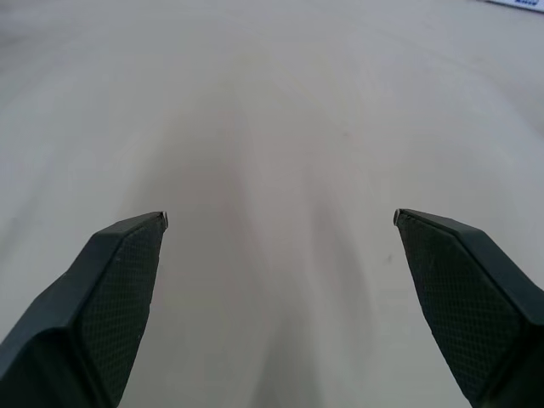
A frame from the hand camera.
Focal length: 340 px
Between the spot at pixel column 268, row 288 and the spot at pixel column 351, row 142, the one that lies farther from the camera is the spot at pixel column 351, row 142.
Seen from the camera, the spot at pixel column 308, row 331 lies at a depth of 5.0 inches.
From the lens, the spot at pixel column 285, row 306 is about 5.2 inches away.
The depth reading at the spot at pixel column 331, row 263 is 5.8 inches.
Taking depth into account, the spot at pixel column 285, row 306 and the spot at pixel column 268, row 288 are 0.4 inches apart.
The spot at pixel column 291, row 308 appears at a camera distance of 5.2 inches.
